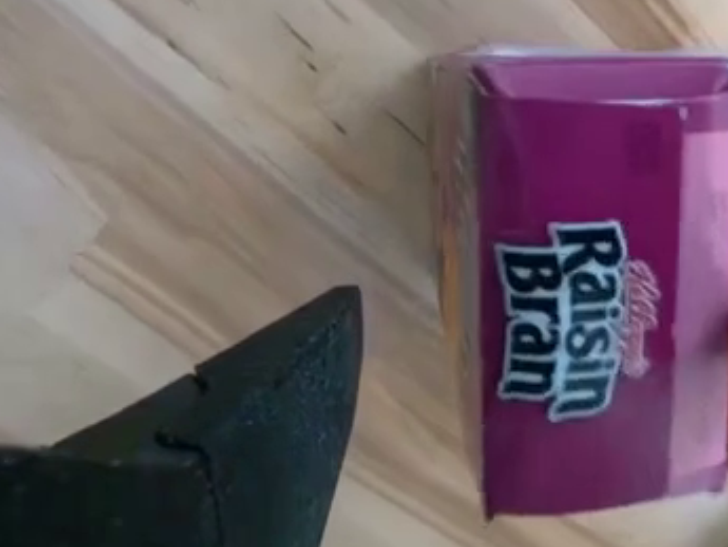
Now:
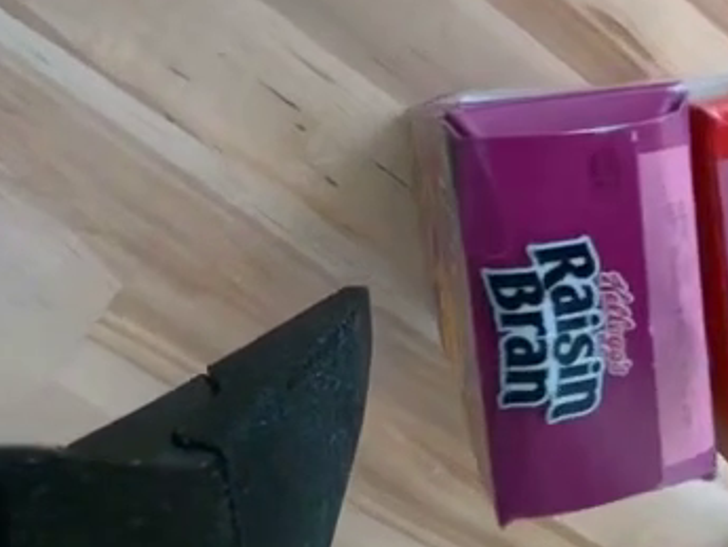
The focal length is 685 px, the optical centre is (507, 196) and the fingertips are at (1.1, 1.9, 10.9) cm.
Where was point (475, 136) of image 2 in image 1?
[505, 95]
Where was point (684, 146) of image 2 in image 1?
out of view
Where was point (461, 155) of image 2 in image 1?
[486, 115]
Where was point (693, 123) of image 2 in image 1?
out of view
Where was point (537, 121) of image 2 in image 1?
[571, 85]
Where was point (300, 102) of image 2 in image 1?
[314, 40]
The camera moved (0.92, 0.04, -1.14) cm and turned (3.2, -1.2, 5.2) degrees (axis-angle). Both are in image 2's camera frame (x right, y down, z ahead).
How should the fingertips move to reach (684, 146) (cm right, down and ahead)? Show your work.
Same point in image 1: out of view, so can't triangulate
Estimated depth ≈ 10.8 cm
Right of the camera = (x - centre x) · depth / focal length = (684 - 507) · 10.8 / 685 = 2.8 cm
Down from the camera = (y - centre y) · depth / focal length = (146 - 196) · 10.8 / 685 = -0.8 cm
Offset = (right, down, depth) - fingertips = (2.8, -0.8, 10.8) - (1.1, 1.9, 10.9) = (1.7, -2.7, -0.1) cm
Would the fingertips close on that exact spot? no
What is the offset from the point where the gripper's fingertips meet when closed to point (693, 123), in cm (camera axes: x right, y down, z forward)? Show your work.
Same point in image 1: out of view, so can't triangulate
Estimated depth ≈ 11.4 cm
Right of the camera = (x - centre x) · depth / focal length = (693 - 507) · 11.4 / 685 = 3.1 cm
Down from the camera = (y - centre y) · depth / focal length = (123 - 196) · 11.4 / 685 = -1.2 cm
Offset = (right, down, depth) - fingertips = (3.1, -1.2, 11.4) - (1.1, 1.9, 10.9) = (2.0, -3.1, 0.5) cm
Would the fingertips close on that exact spot? no
